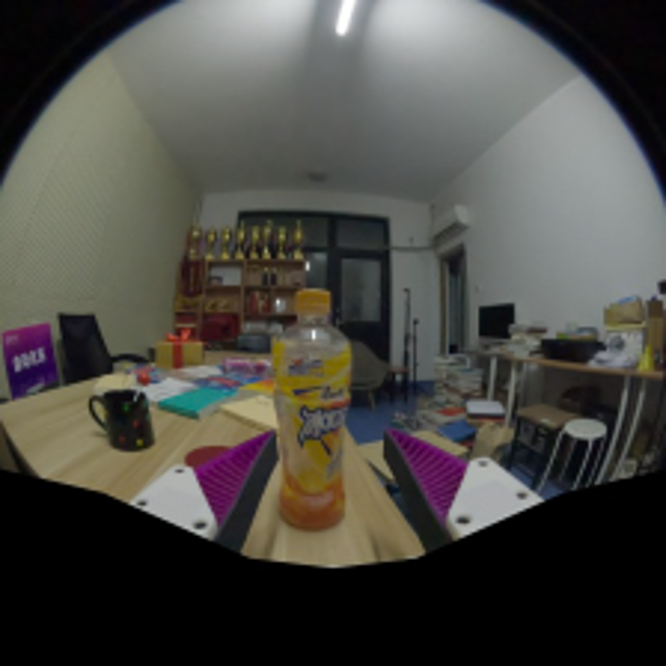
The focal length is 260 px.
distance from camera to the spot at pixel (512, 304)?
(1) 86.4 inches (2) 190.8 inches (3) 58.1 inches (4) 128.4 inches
(1)

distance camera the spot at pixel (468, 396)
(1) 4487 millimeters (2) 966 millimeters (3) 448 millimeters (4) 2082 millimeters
(4)

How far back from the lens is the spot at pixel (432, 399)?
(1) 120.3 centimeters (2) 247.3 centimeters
(2)

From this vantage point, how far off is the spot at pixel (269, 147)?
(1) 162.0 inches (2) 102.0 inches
(2)

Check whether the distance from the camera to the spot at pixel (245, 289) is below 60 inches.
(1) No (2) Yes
(1)

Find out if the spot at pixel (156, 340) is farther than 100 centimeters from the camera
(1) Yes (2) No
(1)

